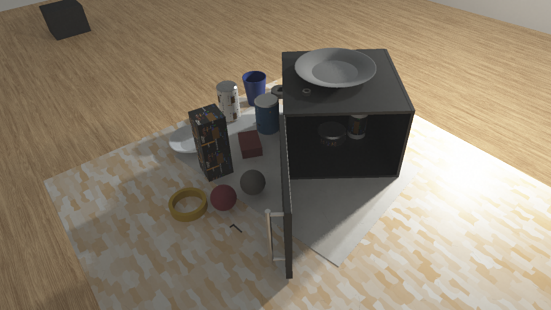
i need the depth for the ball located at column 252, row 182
969 millimetres
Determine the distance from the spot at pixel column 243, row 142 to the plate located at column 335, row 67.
335 millimetres
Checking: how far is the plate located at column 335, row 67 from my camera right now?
1057 millimetres
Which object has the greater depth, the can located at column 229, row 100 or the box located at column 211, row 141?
the can
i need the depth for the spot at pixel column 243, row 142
1128 millimetres
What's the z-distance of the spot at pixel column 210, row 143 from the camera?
977 millimetres
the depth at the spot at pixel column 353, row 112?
905 millimetres
